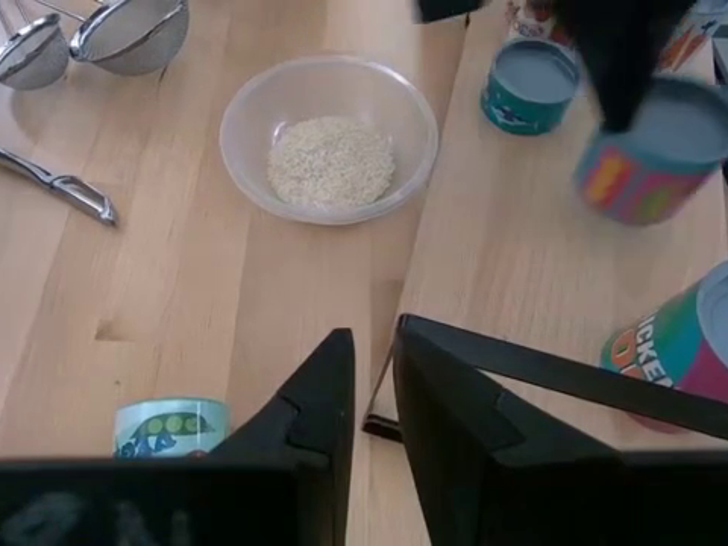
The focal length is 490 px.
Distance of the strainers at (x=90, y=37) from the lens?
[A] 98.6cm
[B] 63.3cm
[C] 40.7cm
[C] 40.7cm
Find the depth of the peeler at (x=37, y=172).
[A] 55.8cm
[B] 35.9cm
[B] 35.9cm
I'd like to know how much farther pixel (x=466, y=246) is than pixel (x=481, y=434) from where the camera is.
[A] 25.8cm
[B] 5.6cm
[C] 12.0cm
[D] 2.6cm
[A] 25.8cm
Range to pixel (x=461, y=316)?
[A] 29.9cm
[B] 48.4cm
[A] 29.9cm
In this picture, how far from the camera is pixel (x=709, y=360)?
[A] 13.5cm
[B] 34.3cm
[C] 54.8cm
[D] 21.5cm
[D] 21.5cm
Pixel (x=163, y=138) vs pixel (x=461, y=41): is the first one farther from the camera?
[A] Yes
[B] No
[B] No
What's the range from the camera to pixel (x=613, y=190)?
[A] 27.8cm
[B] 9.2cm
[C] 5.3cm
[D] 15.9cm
[A] 27.8cm
